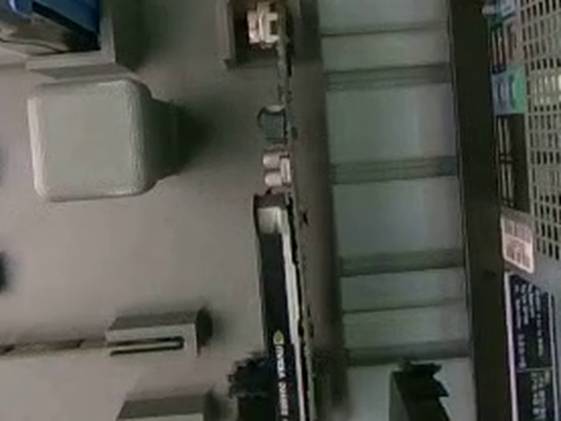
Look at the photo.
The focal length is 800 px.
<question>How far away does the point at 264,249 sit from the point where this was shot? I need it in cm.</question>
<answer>Approximately 26.5 cm.</answer>
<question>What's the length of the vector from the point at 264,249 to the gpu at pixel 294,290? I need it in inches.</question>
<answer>Roughly 0.7 in in a straight line.</answer>
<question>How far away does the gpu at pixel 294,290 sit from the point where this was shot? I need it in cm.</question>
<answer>26.3 cm or so.</answer>
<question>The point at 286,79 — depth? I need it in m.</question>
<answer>I'd say 0.258 m.</answer>
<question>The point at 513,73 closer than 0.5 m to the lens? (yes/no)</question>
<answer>yes</answer>
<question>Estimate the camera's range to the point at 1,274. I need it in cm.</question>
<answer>I'd say 33.9 cm.</answer>
